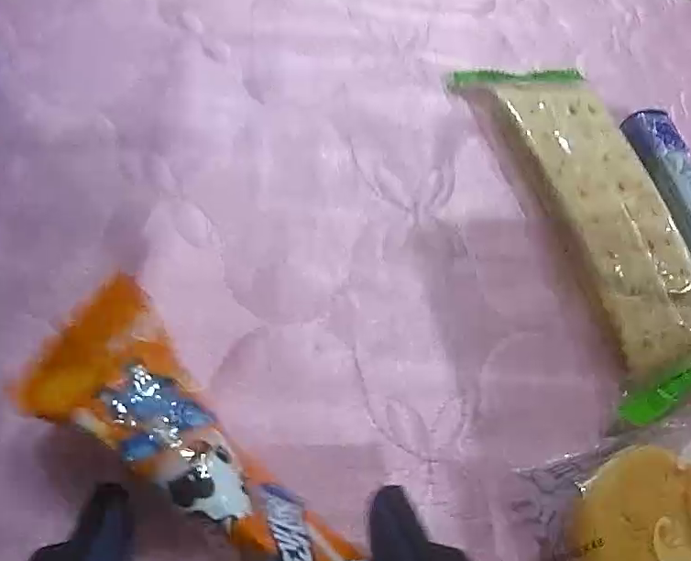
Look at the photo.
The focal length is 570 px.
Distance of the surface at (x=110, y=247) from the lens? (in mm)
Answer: 143
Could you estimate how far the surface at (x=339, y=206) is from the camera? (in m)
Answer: 0.165
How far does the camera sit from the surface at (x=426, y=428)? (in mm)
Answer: 141
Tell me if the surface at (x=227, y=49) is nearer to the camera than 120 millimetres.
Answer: No
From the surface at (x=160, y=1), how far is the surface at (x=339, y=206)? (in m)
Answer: 0.114
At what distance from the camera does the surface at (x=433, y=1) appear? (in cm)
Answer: 22.7
